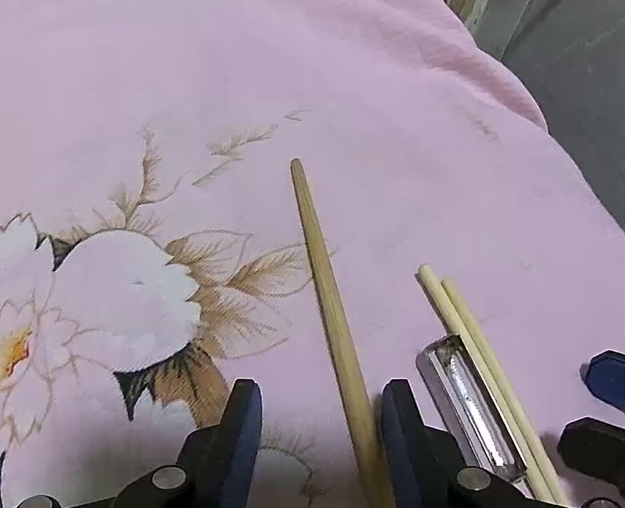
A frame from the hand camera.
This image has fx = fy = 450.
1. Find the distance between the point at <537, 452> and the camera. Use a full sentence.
The point at <537, 452> has a depth from the camera of 12 cm.
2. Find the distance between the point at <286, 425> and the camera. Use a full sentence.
The point at <286, 425> has a depth from the camera of 12 cm.
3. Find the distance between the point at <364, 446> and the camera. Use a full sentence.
The point at <364, 446> has a depth from the camera of 12 cm.
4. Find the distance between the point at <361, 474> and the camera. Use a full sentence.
The point at <361, 474> has a depth from the camera of 11 cm.
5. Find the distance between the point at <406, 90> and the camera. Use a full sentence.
The point at <406, 90> has a depth from the camera of 23 cm.
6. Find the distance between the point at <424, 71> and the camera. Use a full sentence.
The point at <424, 71> has a depth from the camera of 25 cm.
